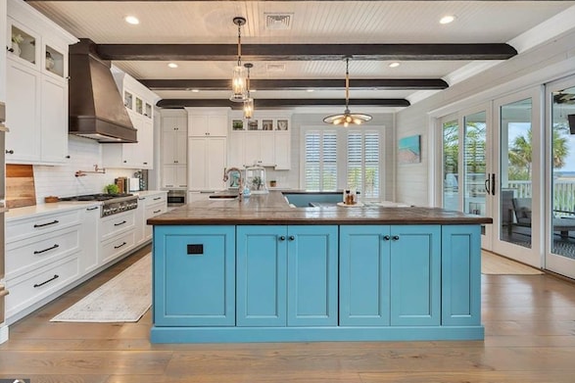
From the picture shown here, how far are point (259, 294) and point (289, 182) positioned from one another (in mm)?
5748

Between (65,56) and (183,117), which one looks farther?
(183,117)

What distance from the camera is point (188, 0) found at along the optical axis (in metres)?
2.84

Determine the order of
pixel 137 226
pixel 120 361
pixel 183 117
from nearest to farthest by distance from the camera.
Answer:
pixel 120 361, pixel 137 226, pixel 183 117

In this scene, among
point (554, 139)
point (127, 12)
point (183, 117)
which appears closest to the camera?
point (127, 12)

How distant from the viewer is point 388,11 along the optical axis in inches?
134

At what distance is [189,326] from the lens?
227cm

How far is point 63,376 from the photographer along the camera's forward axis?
6.23 ft

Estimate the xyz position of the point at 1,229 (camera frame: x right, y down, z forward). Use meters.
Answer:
(-2.01, 0.27, 2.24)

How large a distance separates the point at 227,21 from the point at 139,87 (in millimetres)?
2553

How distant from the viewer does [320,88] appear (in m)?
5.76

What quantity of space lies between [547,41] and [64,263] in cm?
571

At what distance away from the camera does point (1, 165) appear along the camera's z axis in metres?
2.26

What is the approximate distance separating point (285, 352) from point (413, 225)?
4.07 feet

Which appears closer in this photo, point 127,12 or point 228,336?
point 228,336

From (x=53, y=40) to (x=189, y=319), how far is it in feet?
10.6

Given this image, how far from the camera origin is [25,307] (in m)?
2.62

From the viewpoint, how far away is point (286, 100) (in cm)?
715

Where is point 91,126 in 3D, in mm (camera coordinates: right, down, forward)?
(-2259, -744, 3692)

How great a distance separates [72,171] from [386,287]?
4.07m

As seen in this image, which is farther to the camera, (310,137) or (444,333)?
(310,137)

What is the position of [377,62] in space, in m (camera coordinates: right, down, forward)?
(1.35, -1.95, 4.91)

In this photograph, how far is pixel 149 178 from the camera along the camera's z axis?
7.17 meters
